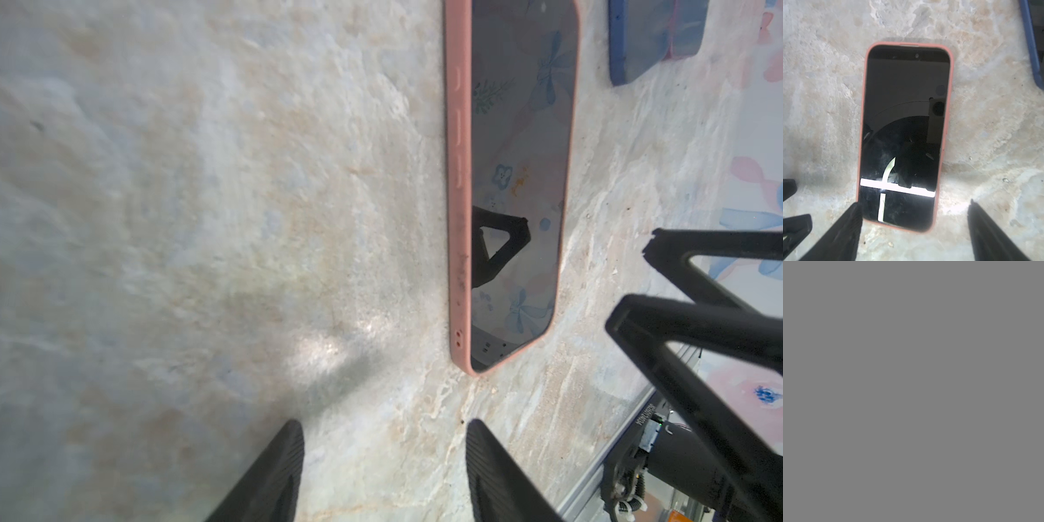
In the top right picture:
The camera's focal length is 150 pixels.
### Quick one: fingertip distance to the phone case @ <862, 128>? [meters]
0.081 meters

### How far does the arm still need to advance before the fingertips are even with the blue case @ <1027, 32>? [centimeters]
7.2 centimeters

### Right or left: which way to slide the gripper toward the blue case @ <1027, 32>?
right

